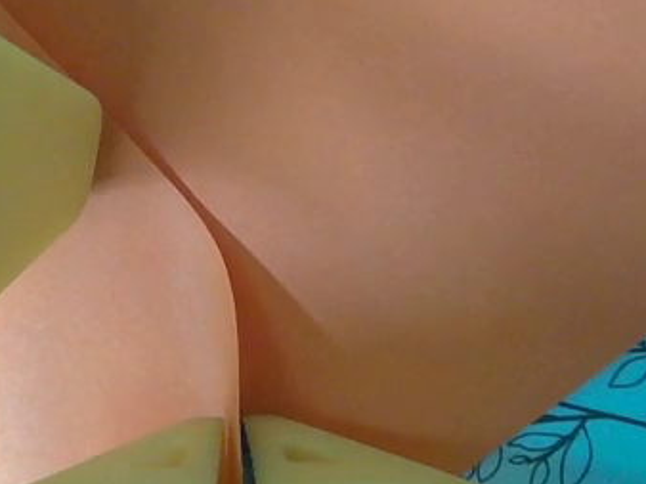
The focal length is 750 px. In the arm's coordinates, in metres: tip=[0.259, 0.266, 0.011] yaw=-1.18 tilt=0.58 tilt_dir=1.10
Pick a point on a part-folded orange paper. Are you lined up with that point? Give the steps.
Part-folded orange paper: at (440, 2)
Spot straight below the gripper: (240, 444)
Gap right in the image ≈ 0.025 m
Gap up in the image ≈ 0.053 m
Image right, in the arm's axes = (cos(yaw), sin(yaw)) = (cos(-1.18), sin(-1.18)) = (0.381, -0.925)
Image up, in the arm's axes = (-sin(yaw), cos(yaw)) = (0.925, 0.381)
Move = gap right × image right + gap up × image up = 0.025 × (0.381, -0.925) + 0.053 × (0.925, 0.381) = (0.059, -0.003) m
New position = tip + move = (0.259, 0.266) + (0.059, -0.003) = (0.318, 0.263) m
Length of the move = √(0.059² + (-0.003)²) = 0.059 m
Lined up (within 0.02 m)? 0.059 ≥ 0.02, so no
